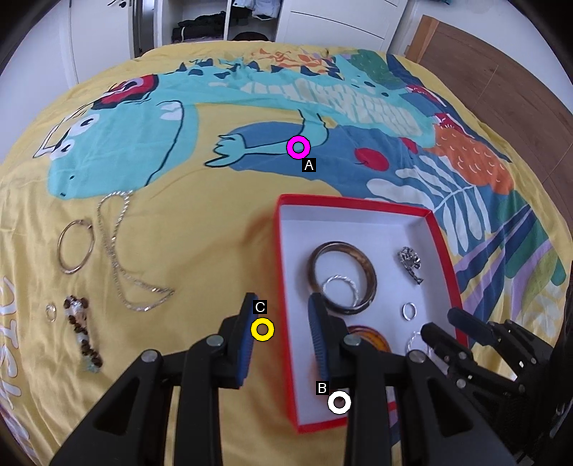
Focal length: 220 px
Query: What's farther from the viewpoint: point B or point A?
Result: Given point B and point A, the farther one from the lens is point A.
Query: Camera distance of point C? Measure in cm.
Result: From the viewpoint of this photo, point C is 18.0cm away.
